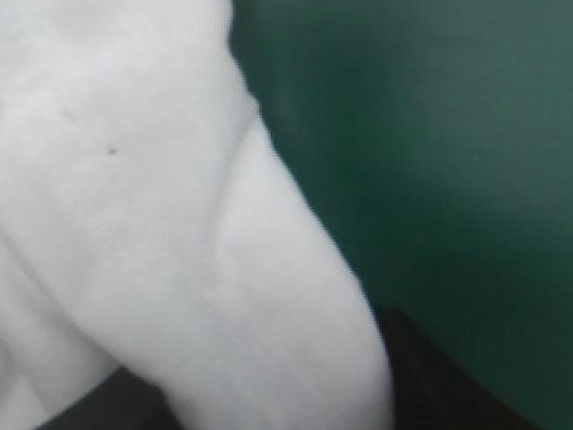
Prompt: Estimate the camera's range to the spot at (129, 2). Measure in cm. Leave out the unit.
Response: 9.8

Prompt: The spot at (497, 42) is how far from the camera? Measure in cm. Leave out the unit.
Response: 9.9

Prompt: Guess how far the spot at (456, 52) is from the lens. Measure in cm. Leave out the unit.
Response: 10.1

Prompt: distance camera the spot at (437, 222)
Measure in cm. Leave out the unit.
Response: 11.2

